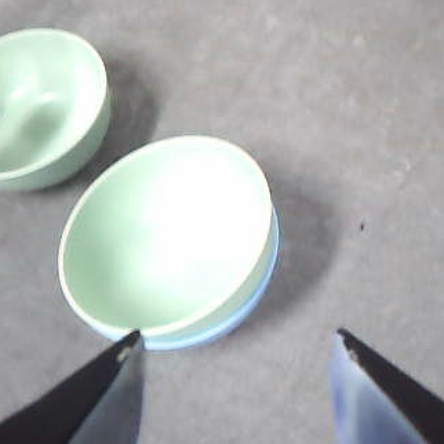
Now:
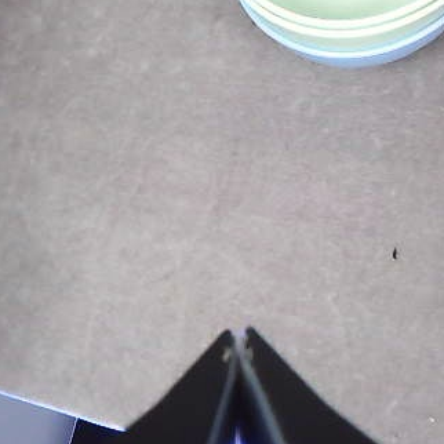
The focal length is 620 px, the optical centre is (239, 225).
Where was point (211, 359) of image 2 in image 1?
on the gripper
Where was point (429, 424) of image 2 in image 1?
out of view
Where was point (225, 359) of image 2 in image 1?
on the gripper
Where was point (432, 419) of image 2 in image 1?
out of view
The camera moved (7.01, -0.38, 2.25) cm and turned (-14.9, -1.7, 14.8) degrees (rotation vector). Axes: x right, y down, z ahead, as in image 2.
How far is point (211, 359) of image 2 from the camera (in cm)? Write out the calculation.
Match in image 1: it moves with the camera, so can't triangulate
Estimated depth: about 11.3 cm
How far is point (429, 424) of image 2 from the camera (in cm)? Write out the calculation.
Match in image 1: out of view, so can't triangulate
Estimated depth: about 31.8 cm
